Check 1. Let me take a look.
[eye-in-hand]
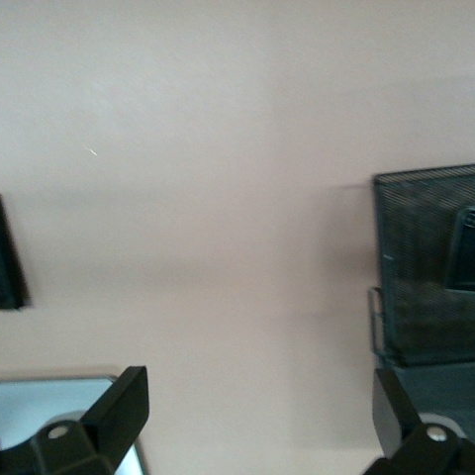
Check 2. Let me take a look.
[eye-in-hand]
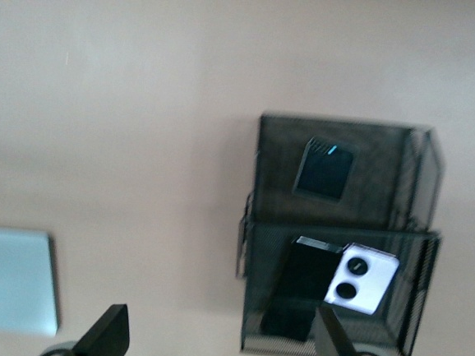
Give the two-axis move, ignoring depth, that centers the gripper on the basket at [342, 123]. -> 17.1 cm right, 14.0 cm up
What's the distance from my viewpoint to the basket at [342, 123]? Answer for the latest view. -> 51.6 cm
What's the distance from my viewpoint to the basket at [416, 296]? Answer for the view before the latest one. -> 45.6 cm
